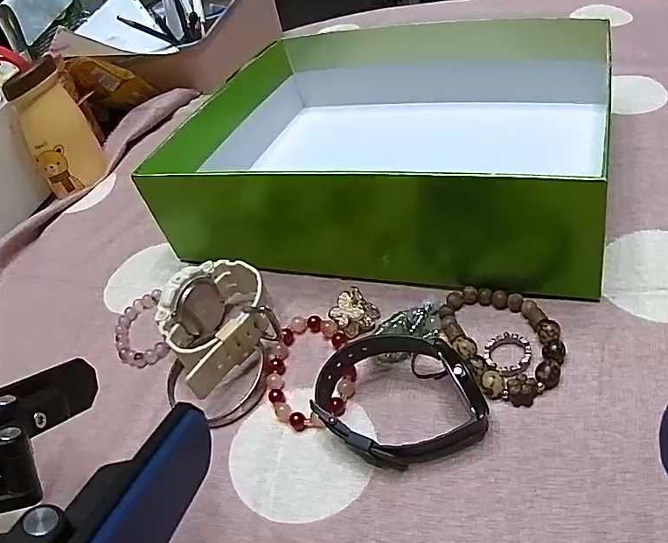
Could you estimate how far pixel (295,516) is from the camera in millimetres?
212 mm
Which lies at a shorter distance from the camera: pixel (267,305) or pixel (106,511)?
Pixel (106,511)
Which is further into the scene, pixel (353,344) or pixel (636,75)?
Pixel (636,75)
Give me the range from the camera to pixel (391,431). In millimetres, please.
228 mm
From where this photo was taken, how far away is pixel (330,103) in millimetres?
467 mm
